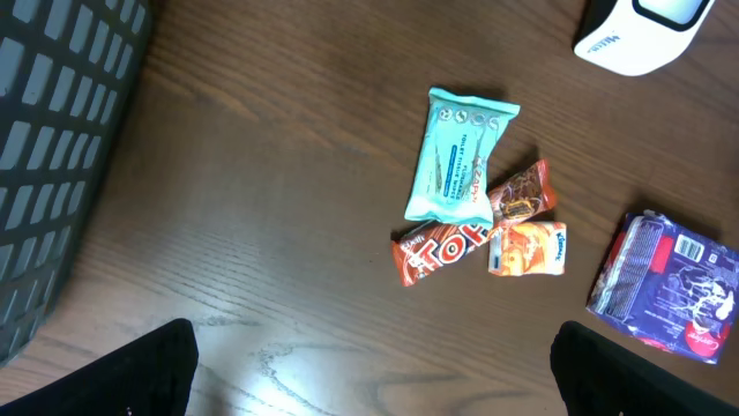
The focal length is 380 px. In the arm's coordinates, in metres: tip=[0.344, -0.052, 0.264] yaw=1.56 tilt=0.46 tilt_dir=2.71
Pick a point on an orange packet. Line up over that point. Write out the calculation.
Orange packet: pixel (527, 244)
Spot straight below the gripper: (315, 232)
Gap right in the image ≈ 0.206 m
Gap up in the image ≈ -0.011 m
Image right, in the arm's axes = (cos(yaw), sin(yaw)) = (cos(1.56), sin(1.56)) = (0.011, 1.000)
Image up, in the arm's axes = (-sin(yaw), cos(yaw)) = (-1.000, 0.011)
Move = gap right · image right + gap up · image up = 0.206 · (0.011, 1.000) + (-0.011) · (-1.000, 0.011) = (0.013, 0.206) m
Target = tip + move = (0.344, -0.052) + (0.013, 0.206) = (0.357, 0.154) m
Length of the move = √(0.013² + 0.206²) = 0.206 m
Lined up before moving (within 0.02 m)? 0.206 ≥ 0.02, so no
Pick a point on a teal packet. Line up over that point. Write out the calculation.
Teal packet: pixel (468, 119)
Spot straight below the gripper: (315, 232)
Gap right in the image ≈ 0.137 m
Gap up in the image ≈ 0.106 m
Image right, in the arm's axes = (cos(yaw), sin(yaw)) = (cos(1.56), sin(1.56)) = (0.011, 1.000)
Image up, in the arm's axes = (-sin(yaw), cos(yaw)) = (-1.000, 0.011)
Move = gap right · image right + gap up · image up = 0.137 · (0.011, 1.000) + 0.106 · (-1.000, 0.011) = (-0.104, 0.138) m
Target = tip + move = (0.344, -0.052) + (-0.104, 0.138) = (0.240, 0.086) m
Length of the move = √((-0.104)² + 0.138²) = 0.173 m
Lined up before moving (within 0.02 m)? 0.173 ≥ 0.02, so no
